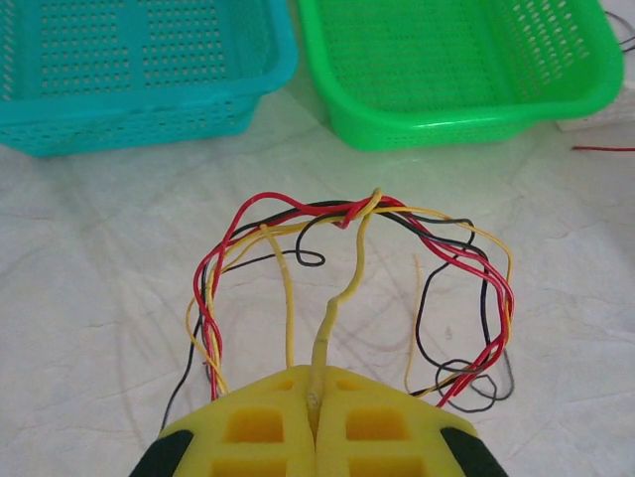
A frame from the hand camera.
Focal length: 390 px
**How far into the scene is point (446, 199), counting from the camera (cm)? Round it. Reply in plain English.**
The depth of point (446, 199) is 37 cm.

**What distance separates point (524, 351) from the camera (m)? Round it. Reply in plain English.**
Point (524, 351) lies at roughly 0.33 m from the camera.

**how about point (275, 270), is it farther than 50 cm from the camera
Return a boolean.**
false

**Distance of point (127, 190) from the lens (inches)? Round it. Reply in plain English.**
From the viewpoint of this photo, point (127, 190) is 13 in away.

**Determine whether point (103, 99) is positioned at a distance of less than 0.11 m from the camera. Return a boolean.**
false

